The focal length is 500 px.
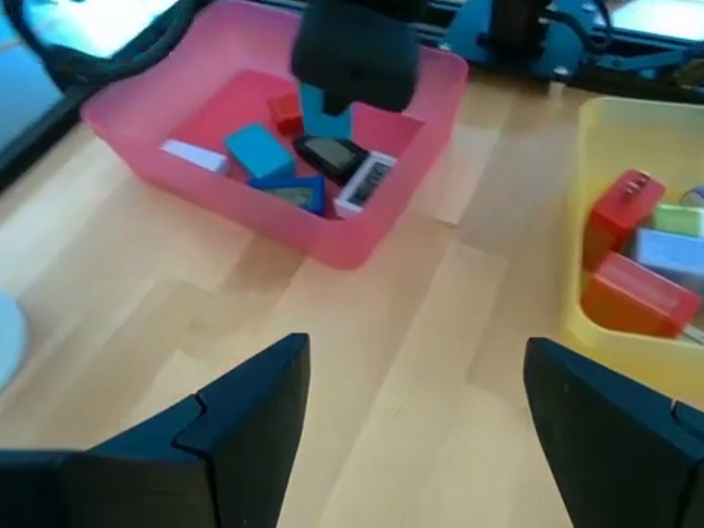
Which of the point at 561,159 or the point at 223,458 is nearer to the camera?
the point at 223,458

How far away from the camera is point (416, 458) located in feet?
0.928

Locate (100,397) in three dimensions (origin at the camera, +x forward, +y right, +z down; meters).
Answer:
(0.327, -0.165, 0.088)

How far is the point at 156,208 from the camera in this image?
1.370ft

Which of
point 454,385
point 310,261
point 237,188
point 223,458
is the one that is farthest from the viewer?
point 310,261

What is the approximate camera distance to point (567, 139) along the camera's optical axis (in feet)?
1.352

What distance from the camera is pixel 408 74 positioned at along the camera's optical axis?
230mm

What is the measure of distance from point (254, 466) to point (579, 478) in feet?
0.175

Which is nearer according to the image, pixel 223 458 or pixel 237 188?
pixel 223 458

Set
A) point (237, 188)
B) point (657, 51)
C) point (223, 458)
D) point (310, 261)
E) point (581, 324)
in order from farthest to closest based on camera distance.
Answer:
1. point (657, 51)
2. point (310, 261)
3. point (237, 188)
4. point (581, 324)
5. point (223, 458)

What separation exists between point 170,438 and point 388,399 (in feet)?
0.835

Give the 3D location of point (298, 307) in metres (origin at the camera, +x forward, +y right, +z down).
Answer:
(0.349, -0.037, 0.031)

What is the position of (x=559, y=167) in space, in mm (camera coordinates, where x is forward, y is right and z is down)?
(396, 169, -79)

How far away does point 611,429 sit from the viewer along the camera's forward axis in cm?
7.1

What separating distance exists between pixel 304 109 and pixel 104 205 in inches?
7.85

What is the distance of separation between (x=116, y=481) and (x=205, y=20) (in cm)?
49.6

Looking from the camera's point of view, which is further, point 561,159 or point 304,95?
point 561,159

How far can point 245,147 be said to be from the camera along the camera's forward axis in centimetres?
42.2

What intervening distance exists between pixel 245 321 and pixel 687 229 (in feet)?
0.988

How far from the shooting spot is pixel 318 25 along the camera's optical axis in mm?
225

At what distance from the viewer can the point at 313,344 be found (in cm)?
33.2

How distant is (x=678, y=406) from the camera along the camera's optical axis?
70 millimetres

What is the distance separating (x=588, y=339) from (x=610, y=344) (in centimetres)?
1.1
